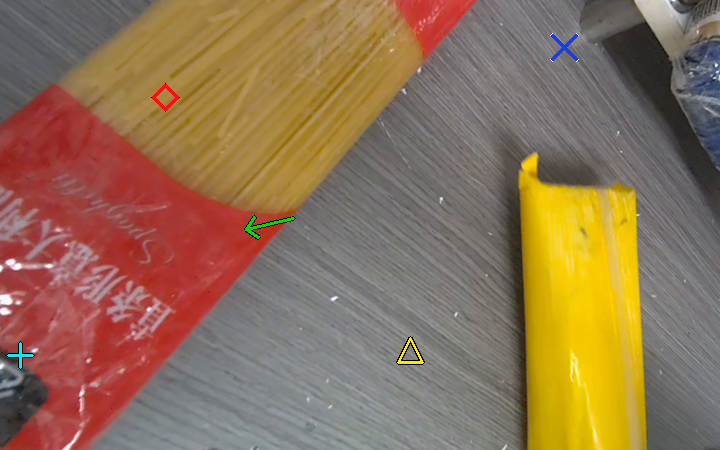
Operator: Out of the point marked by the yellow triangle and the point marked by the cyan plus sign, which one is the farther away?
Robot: The point marked by the yellow triangle
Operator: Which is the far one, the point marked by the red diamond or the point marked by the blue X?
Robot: The point marked by the blue X
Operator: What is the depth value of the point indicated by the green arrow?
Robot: 18.2 cm
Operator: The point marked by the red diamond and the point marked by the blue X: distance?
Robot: 23.5 cm
